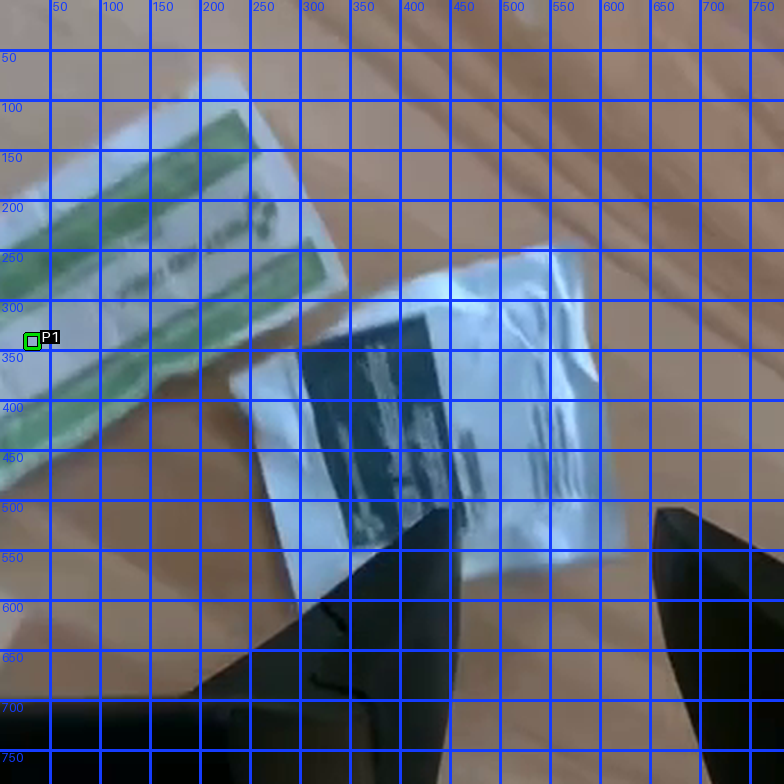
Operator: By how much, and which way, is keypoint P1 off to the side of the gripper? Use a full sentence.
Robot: The horizontal offset in the image from the tool tip to keypoint P1 is 3.2 in to the left.
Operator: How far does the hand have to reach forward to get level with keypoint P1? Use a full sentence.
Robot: The fingertips would come level with keypoint P1 after a forward move of 0.4 in.
